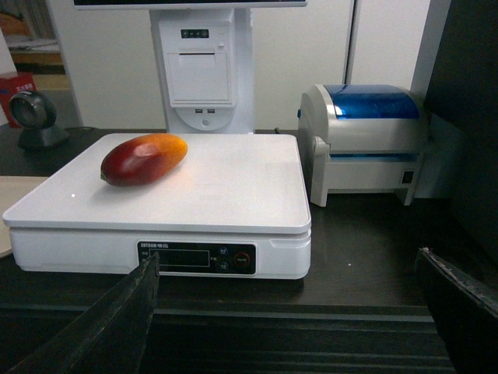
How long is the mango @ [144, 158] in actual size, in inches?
4.5 in.
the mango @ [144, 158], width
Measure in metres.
0.058 m.
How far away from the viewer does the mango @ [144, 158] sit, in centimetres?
37.9 cm.
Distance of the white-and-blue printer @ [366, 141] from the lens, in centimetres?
46.7 cm.
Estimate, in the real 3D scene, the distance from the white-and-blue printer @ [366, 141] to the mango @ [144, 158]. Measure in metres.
0.313 m.
